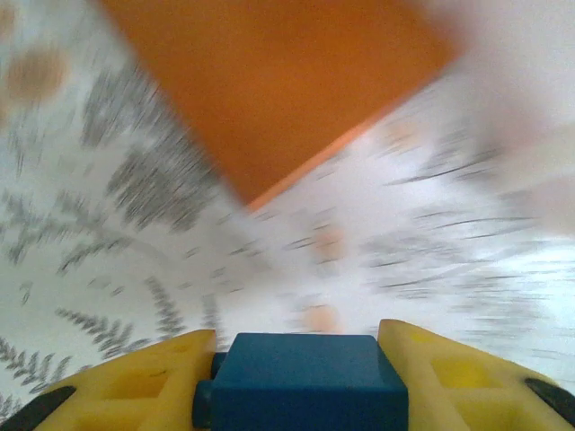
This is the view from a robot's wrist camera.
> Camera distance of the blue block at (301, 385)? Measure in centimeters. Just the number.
6.6
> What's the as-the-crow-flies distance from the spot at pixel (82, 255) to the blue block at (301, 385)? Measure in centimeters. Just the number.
13.8
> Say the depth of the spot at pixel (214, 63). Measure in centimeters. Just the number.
15.5
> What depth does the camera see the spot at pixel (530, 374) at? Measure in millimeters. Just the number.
65
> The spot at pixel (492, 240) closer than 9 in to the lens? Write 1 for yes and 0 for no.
1
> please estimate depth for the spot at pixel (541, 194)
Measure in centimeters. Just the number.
16.2
